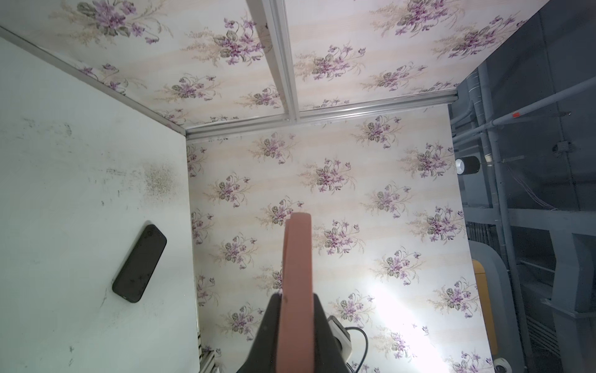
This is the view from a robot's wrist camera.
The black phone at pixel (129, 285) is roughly 0.068 meters across.
